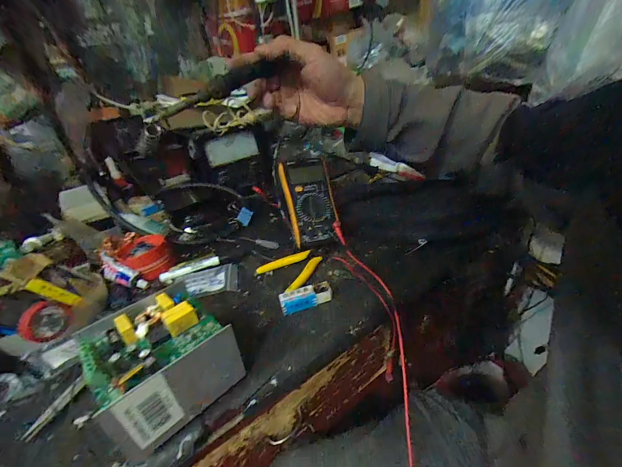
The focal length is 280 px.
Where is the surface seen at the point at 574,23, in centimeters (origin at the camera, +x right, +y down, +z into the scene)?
(31.9, -25.4, 33.8)

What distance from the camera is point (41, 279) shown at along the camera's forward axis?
1.233 ft

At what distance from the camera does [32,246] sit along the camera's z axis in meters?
0.48

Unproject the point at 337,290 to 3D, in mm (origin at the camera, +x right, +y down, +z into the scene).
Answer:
(37, 82, 400)

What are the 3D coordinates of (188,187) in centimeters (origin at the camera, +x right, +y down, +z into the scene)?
(-29.5, -11.1, 67.3)

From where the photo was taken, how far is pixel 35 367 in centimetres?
32.5

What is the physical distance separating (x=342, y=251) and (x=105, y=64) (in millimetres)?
677

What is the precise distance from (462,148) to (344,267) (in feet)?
0.74

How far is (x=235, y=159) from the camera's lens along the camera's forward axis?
2.336 feet

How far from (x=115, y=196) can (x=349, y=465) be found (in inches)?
26.43

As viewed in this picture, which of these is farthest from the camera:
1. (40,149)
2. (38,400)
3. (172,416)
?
(40,149)

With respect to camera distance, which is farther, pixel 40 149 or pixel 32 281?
pixel 40 149

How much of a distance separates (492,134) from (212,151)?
58.7cm

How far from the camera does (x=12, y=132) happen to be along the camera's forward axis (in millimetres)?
528

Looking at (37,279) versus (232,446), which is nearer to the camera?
(232,446)

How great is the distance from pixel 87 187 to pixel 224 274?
0.40 metres

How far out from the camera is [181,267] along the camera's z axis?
0.48 m

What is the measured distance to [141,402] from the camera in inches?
8.43

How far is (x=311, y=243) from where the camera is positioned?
1.535 feet

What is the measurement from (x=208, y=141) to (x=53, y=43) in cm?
37.4

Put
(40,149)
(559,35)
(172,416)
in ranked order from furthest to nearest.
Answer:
(40,149) → (559,35) → (172,416)

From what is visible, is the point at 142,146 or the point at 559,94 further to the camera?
the point at 142,146

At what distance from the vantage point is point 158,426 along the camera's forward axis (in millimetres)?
230
